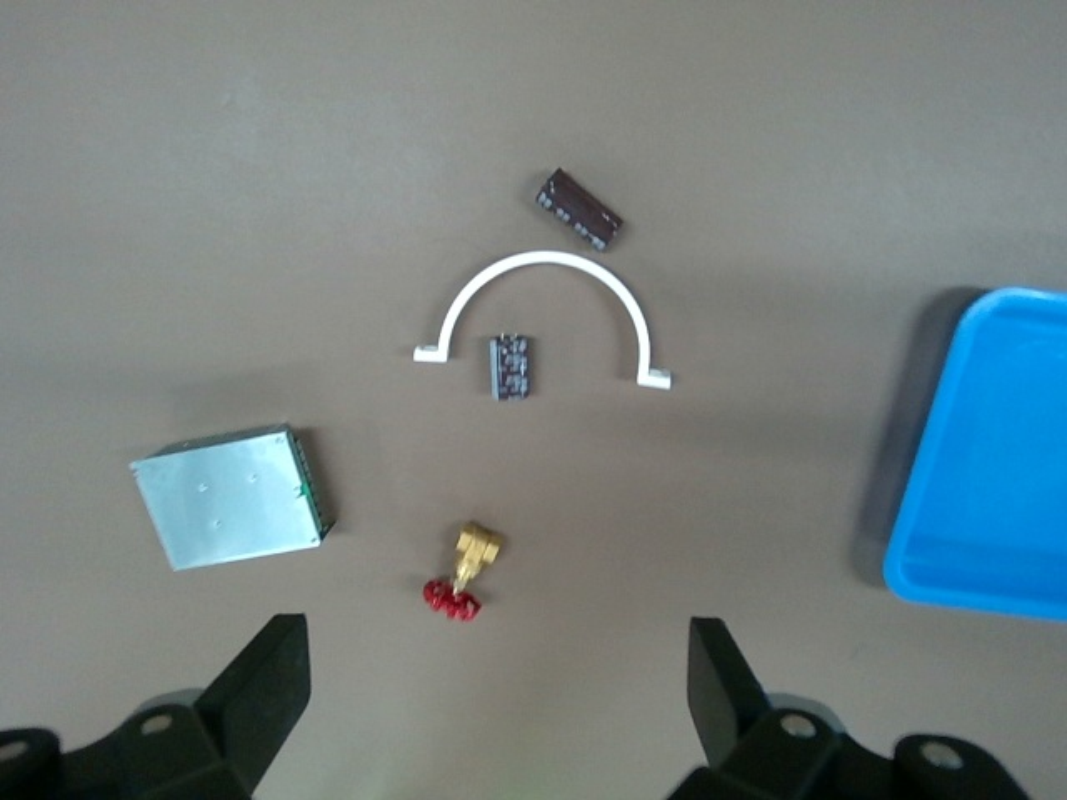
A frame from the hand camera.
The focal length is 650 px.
Prompt: Please estimate how far the grey box seen at x=230, y=495 lies from the white curved clamp seen at x=435, y=354. Round it.
Response: 20 centimetres

Prompt: Along the viewing direction, how far away is the grey box seen at x=230, y=495? Round it.
Response: 51 centimetres

Prompt: Tell me if the grey box seen at x=230, y=495 is wider than 7 centimetres.
Response: yes

Prompt: From this vantage point, how far off is the white curved clamp? Round it.
Response: 49 centimetres

